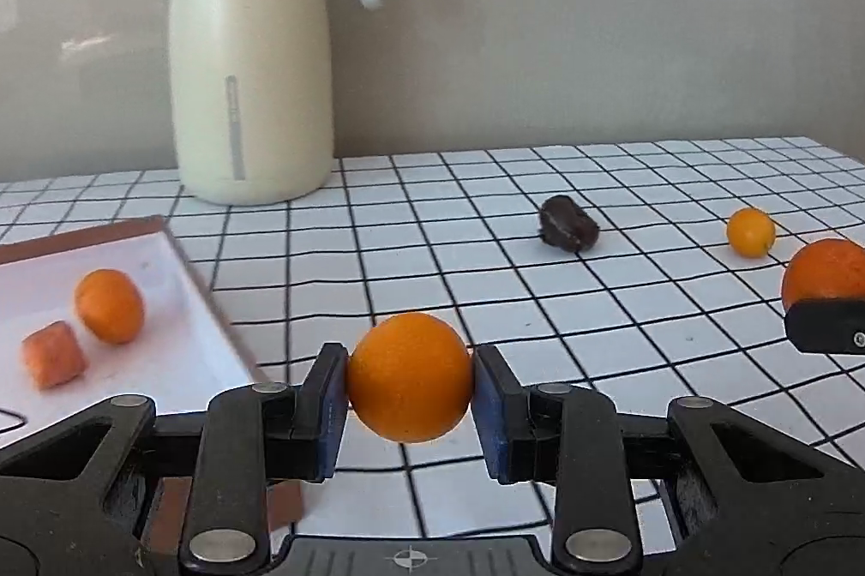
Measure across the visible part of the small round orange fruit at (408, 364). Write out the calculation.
Real size: about 3.0 cm
Endpoints: (406, 313), (412, 443)
Size in pixels = sqrt((412 - 406)^2 + (443 - 313)^2) = 130 px
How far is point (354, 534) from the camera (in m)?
0.21
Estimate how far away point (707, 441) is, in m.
0.08
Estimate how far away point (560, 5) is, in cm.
61.6
